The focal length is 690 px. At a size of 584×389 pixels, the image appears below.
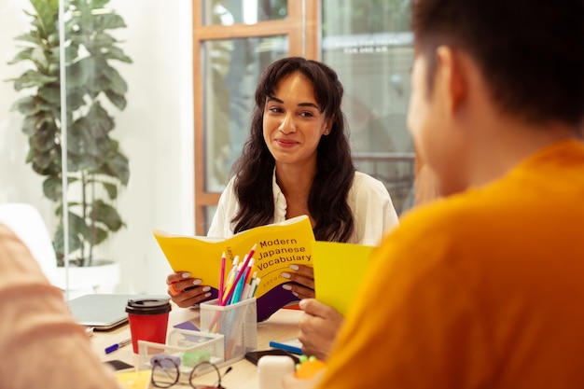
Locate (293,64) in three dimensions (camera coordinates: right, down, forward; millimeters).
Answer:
(5, -444, 2361)

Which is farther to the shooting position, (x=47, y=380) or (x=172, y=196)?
(x=172, y=196)

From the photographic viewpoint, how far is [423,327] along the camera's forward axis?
1.86 ft

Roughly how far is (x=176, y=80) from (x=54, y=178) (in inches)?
35.4

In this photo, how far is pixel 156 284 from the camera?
4.16 m

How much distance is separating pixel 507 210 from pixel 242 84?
3.39 metres

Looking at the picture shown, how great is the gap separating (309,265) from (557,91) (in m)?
1.11

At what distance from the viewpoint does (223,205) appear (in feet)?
7.91

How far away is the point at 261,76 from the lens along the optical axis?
95.3 inches

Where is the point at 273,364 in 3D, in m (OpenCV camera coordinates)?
(-0.03, 0.28, 1.14)

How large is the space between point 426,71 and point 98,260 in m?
3.50

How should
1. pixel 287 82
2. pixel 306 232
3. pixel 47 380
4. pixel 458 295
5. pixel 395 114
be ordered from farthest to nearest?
pixel 395 114
pixel 287 82
pixel 306 232
pixel 47 380
pixel 458 295

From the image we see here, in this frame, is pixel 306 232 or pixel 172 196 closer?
pixel 306 232

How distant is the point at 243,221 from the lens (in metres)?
2.29

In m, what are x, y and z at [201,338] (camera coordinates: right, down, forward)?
(-0.18, 0.29, 1.39)

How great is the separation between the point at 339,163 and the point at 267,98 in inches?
13.3

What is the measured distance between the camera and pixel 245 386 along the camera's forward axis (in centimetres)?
126

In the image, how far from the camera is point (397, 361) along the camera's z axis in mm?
576

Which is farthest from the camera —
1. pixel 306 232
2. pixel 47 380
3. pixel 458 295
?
pixel 306 232

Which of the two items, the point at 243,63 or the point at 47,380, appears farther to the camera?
the point at 243,63

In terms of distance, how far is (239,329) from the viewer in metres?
1.44

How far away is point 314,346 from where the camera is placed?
1356mm

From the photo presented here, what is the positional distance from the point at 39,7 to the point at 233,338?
284 cm
